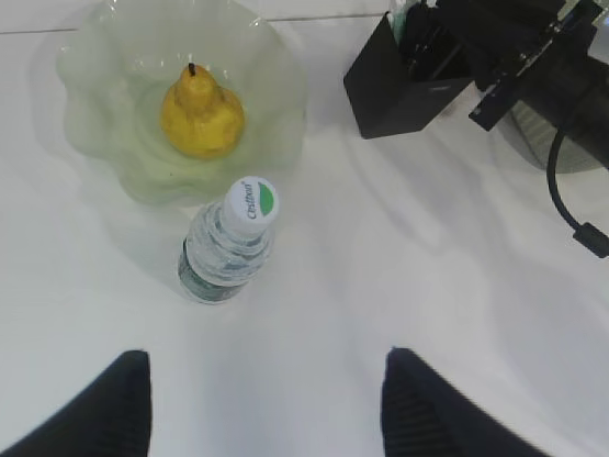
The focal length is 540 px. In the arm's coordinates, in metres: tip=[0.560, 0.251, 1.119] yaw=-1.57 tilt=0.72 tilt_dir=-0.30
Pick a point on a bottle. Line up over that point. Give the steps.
Bottle: at (227, 246)
Where the gripper would land: (157, 410)
Error right in the picture ≈ 0.028 m
Error up in the picture ≈ 0.098 m
Picture right, in the arm's axes = (cos(yaw), sin(yaw)) = (cos(-1.57), sin(-1.57)) = (0.001, -1.000)
Picture up, in the arm's axes = (-sin(yaw), cos(yaw)) = (1.000, 0.001)
Move = error right · picture right + error up · picture up = 0.028 · (0.001, -1.000) + 0.098 · (1.000, 0.001) = (0.098, -0.028) m
Target = tip + move = (0.560, 0.251) + (0.098, -0.028) = (0.658, 0.223) m
Distance to move = √(0.098² + (-0.028)²) = 0.102 m
Lined up before moving (within 0.02 m)? 0.102 ≥ 0.02, so no
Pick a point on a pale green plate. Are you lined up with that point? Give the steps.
Pale green plate: at (120, 63)
Where the gripper would land: (157, 410)
Error right in the picture ≈ -0.056 m
Error up in the picture ≈ 0.304 m
Picture right, in the arm's axes = (cos(yaw), sin(yaw)) = (cos(-1.57), sin(-1.57)) = (0.001, -1.000)
Picture up, in the arm's axes = (-sin(yaw), cos(yaw)) = (1.000, 0.001)
Move = error right · picture right + error up · picture up = -0.056 · (0.001, -1.000) + 0.304 · (1.000, 0.001) = (0.304, 0.056) m
Target = tip + move = (0.560, 0.251) + (0.304, 0.056) = (0.864, 0.307) m
Distance to move = √(0.304² + 0.056²) = 0.309 m
Lined up (within 0.02 m)? 0.309 ≥ 0.02, so no
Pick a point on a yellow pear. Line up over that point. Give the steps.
Yellow pear: at (203, 120)
Where the gripper would land: (157, 410)
Error right in the picture ≈ 0.018 m
Error up in the picture ≈ 0.234 m
Picture right, in the arm's axes = (cos(yaw), sin(yaw)) = (cos(-1.57), sin(-1.57)) = (0.001, -1.000)
Picture up, in the arm's axes = (-sin(yaw), cos(yaw)) = (1.000, 0.001)
Move = error right · picture right + error up · picture up = 0.018 · (0.001, -1.000) + 0.234 · (1.000, 0.001) = (0.234, -0.018) m
Target = tip + move = (0.560, 0.251) + (0.234, -0.018) = (0.794, 0.233) m
Distance to move = √(0.234² + (-0.018)²) = 0.235 m
Lined up before moving (within 0.02 m)? 0.235 ≥ 0.02, so no
